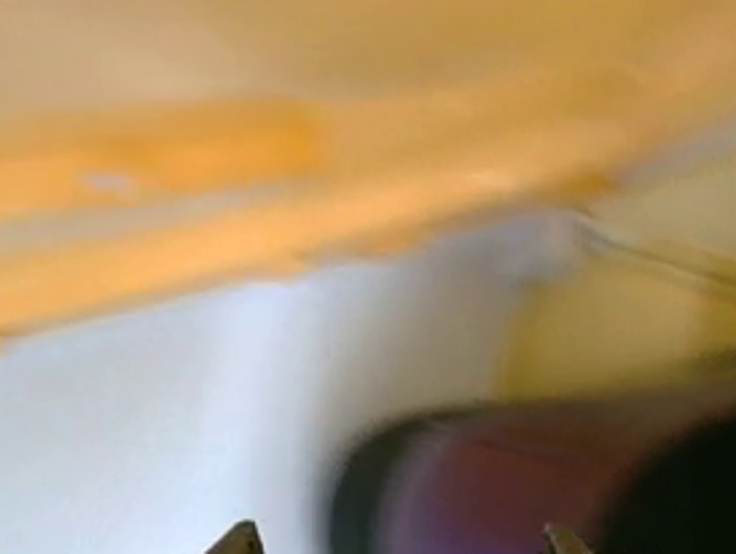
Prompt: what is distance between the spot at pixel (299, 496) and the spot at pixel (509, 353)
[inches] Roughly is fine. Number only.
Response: 3

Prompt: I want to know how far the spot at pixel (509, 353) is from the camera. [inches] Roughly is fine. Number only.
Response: 13

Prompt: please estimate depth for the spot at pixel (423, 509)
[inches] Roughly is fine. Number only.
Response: 10

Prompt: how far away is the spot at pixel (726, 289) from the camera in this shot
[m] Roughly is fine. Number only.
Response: 0.37

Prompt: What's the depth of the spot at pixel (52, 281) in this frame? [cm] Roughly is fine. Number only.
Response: 29

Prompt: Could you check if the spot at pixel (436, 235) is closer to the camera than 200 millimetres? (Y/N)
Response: N

